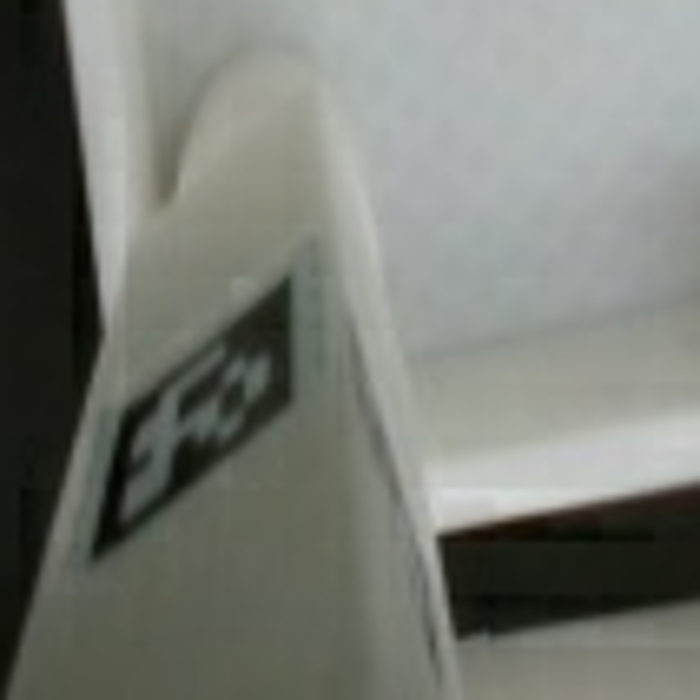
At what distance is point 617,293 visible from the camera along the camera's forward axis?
0.631 ft

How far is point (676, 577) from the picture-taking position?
0.207 metres

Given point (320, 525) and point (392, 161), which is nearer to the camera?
point (320, 525)

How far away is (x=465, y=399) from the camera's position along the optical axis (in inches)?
7.16

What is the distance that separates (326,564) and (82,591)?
0.027 meters

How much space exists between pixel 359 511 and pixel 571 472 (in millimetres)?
98

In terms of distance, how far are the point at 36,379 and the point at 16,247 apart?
0.015m

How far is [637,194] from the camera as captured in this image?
0.189 metres

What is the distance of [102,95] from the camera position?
0.150 m

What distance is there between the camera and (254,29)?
17.8 centimetres

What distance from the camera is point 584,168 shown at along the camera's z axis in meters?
0.187

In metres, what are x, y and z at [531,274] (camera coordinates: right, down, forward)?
(0.033, -0.008, 0.190)

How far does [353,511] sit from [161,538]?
1.9 centimetres

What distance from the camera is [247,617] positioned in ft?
0.242

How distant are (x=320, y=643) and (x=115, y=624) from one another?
0.023 metres

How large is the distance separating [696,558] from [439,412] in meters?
0.060

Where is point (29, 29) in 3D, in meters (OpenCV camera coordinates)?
(-0.055, -0.031, 0.176)

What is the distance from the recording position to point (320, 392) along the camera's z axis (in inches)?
3.53

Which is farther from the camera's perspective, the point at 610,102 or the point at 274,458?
the point at 610,102

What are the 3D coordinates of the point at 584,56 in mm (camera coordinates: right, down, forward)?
(41, -29, 183)
